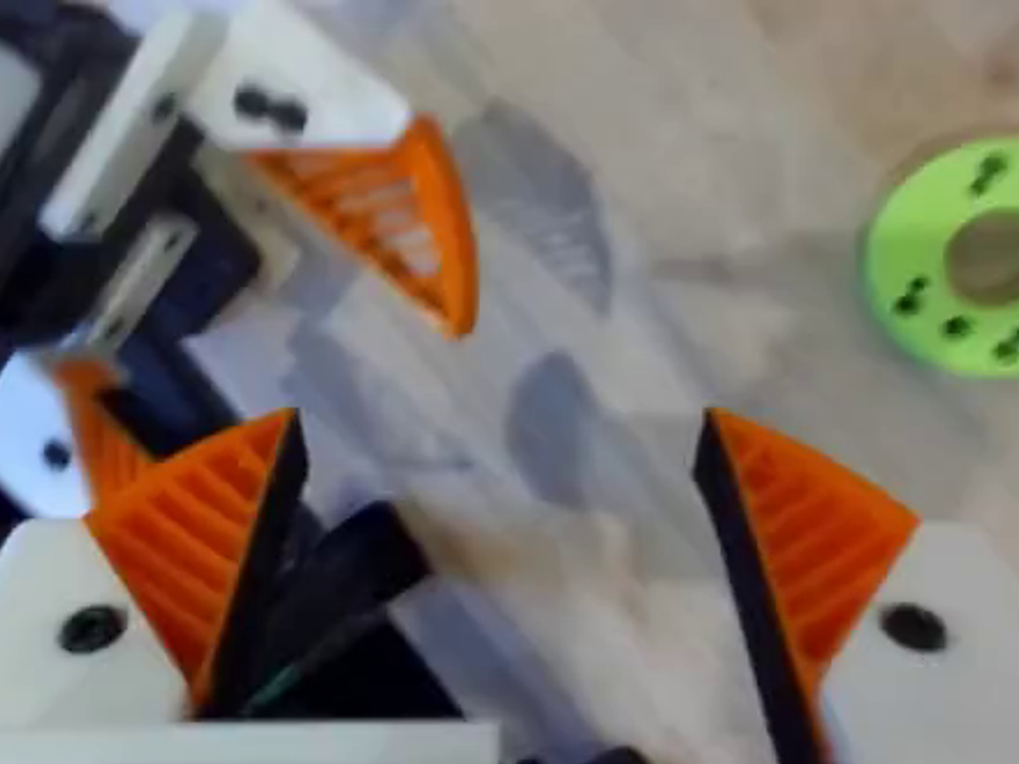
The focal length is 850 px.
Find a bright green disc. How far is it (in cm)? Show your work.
Position in the image: (996, 177)
Edges: (1005, 140), (1005, 376)
Size in pixels = 376 - 140 = 236 px
Actual size: about 8.5 cm
Depth = focal length * actual size / size in pixels = 850 * 8.5 / 236 = 30.6 cm
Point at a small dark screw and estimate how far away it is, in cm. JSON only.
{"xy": [908, 628], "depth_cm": 12.1}
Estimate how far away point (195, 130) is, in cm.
24.3
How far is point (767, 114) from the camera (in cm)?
34.2
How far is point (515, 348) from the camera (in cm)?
39.5
